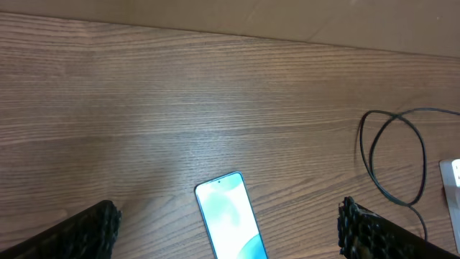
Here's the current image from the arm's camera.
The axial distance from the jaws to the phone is 17.6 cm.
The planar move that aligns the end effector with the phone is 0.3 cm to the right and 21.0 cm down.
